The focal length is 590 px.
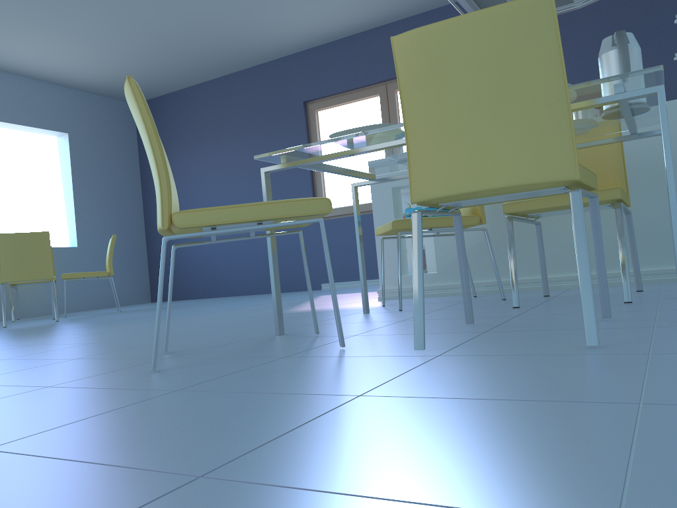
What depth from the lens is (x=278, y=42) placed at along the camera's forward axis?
5829mm

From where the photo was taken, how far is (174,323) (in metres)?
2.98

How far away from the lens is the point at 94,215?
670 cm

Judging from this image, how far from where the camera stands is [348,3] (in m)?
5.13

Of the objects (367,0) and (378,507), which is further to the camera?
(367,0)

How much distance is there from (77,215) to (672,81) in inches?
231

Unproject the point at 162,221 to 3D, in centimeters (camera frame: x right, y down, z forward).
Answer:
(-41, -8, 138)

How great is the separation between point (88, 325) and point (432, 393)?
3136 millimetres

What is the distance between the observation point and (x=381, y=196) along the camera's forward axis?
10.8 ft

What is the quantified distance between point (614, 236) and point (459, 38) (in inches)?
72.7

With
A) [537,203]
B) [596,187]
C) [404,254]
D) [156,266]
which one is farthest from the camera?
[156,266]

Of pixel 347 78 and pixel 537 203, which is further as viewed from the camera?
pixel 347 78

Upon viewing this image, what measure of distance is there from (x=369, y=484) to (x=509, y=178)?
0.84 m

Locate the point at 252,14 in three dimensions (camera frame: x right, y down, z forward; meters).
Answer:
(-0.76, -2.11, 5.16)

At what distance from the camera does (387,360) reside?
1212 mm

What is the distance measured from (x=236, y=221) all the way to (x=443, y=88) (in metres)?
0.57

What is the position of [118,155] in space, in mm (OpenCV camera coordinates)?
(-2659, -1192, 7071)

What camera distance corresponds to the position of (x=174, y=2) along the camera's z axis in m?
4.82

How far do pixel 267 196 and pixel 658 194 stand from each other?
5.90ft

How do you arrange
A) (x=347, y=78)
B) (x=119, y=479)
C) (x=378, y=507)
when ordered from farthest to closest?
1. (x=347, y=78)
2. (x=119, y=479)
3. (x=378, y=507)

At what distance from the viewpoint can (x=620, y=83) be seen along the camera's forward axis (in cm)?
140

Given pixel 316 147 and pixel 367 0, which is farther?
pixel 367 0

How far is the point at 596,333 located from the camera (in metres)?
1.12
